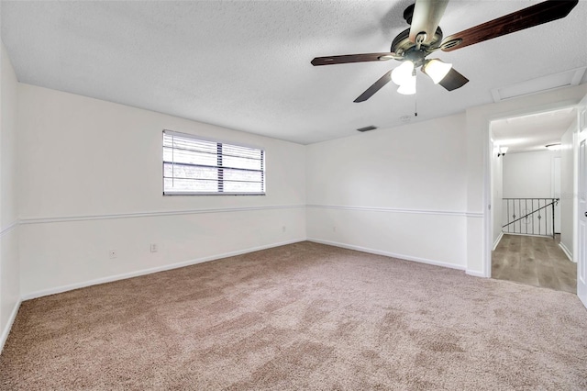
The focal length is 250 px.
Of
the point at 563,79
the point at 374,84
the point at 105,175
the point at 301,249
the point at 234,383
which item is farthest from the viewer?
the point at 301,249

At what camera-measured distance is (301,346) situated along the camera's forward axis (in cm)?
183

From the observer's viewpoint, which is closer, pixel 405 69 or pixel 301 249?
pixel 405 69

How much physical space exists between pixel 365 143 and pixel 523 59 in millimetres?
2696

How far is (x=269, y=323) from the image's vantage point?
216cm

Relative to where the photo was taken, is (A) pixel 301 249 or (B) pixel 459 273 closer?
(B) pixel 459 273

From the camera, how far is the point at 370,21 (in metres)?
1.65

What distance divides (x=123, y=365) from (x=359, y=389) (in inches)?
60.0

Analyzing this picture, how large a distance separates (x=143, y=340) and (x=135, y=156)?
7.94ft

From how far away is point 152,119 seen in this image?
3.52m

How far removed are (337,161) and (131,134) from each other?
364 centimetres

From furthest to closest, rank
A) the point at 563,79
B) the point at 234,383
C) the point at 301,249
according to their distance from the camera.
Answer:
the point at 301,249 > the point at 563,79 > the point at 234,383

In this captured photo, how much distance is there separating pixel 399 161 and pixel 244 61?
3.16m

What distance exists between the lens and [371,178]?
4.69 metres

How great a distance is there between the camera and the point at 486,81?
256 centimetres

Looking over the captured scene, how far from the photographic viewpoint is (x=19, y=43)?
1.93m

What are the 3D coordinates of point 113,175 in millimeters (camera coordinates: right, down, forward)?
(-2331, -255, 3199)

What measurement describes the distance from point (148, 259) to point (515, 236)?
833cm

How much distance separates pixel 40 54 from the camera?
208cm

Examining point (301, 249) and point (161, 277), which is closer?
point (161, 277)

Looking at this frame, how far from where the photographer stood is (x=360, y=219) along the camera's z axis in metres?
4.86

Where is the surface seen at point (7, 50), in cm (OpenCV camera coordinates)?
(-234, -118, 202)

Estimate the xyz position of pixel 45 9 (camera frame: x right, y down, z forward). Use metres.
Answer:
(-1.57, -1.18, 1.57)
